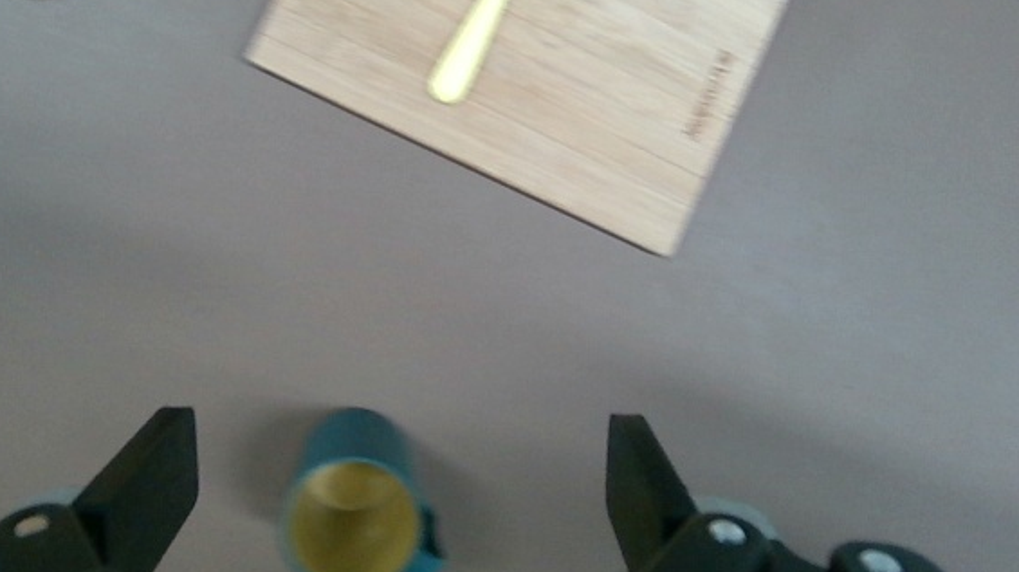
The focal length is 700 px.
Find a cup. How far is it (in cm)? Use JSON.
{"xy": [356, 516], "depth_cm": 47.1}
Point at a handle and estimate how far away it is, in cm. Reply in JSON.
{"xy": [455, 71], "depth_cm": 48.1}
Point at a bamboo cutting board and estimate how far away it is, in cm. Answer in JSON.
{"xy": [599, 107], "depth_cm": 49.9}
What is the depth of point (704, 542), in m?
0.102
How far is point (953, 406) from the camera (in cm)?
55.0
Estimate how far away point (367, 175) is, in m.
0.494
